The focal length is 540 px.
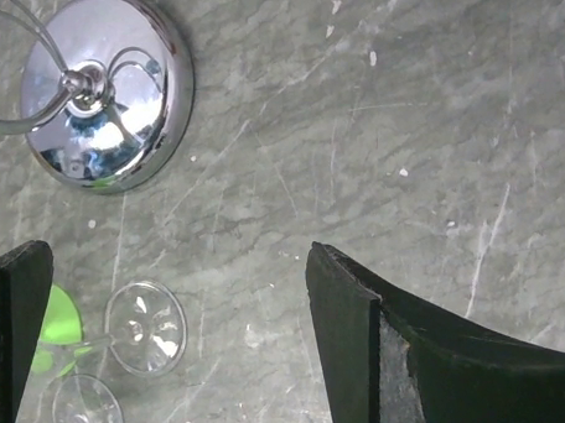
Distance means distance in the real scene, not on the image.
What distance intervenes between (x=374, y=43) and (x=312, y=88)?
0.140ft

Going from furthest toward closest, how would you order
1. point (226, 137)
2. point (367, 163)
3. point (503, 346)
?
point (226, 137), point (367, 163), point (503, 346)

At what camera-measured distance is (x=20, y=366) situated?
116mm

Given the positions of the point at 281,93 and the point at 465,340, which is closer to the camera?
the point at 465,340

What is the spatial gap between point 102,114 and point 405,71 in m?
0.197

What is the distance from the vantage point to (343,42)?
32.0 centimetres

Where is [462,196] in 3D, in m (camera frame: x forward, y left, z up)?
(0.301, -0.093, 0.009)

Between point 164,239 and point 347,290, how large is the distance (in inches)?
10.65

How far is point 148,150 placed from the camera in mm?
346

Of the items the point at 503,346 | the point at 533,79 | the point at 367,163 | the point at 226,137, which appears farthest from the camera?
the point at 226,137

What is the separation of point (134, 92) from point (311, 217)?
0.143 meters

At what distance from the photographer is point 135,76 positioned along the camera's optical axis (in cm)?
34.6

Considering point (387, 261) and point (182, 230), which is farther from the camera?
point (182, 230)

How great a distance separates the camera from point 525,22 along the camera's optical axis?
0.289 meters

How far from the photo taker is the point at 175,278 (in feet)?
1.188

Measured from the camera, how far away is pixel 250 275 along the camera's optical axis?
0.343m

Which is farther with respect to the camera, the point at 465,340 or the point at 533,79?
the point at 533,79

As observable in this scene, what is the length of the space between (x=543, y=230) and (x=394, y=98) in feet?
0.331

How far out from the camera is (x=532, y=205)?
290 mm

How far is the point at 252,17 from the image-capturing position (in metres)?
0.339

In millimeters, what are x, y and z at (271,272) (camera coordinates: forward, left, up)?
(338, 8, -38)

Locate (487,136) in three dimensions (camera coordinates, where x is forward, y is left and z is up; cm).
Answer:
(29.6, -10.5, 3.9)

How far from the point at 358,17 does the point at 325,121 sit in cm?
6.3
